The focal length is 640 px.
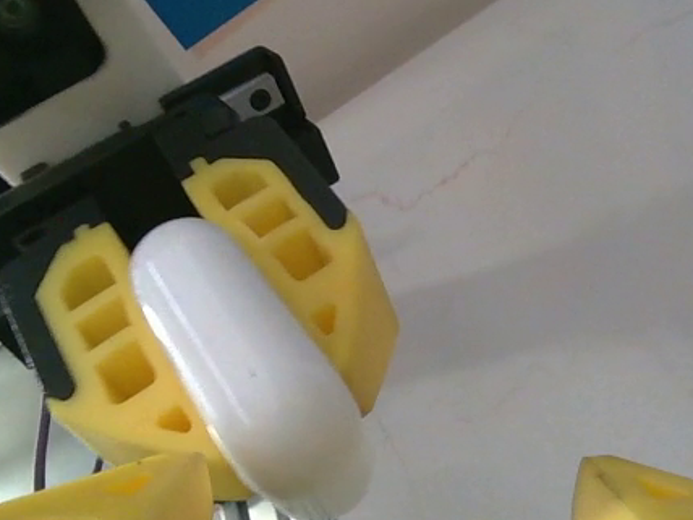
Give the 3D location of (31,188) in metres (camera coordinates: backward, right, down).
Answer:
(-0.152, -0.073, -0.017)

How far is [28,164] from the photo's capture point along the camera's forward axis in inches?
6.20

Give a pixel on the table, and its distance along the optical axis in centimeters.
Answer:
(679,110), 47.9 centimeters

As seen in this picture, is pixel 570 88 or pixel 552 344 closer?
pixel 552 344

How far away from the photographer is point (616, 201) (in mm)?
461

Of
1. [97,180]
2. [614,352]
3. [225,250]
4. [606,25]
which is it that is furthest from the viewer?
[606,25]

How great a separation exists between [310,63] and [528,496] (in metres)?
0.53

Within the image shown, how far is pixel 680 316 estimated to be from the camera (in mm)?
387

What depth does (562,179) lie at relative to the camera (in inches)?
19.59

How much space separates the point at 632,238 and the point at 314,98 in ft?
1.42

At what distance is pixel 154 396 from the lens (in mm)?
117

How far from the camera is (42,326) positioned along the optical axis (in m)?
0.13

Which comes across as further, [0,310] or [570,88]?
[570,88]

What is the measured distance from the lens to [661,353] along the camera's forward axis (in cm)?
37.9

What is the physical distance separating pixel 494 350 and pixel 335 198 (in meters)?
0.33

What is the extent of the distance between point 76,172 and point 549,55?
21.17 inches

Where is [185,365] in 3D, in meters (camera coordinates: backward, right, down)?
(-0.104, -0.026, 0.017)

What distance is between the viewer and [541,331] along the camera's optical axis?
0.43 metres
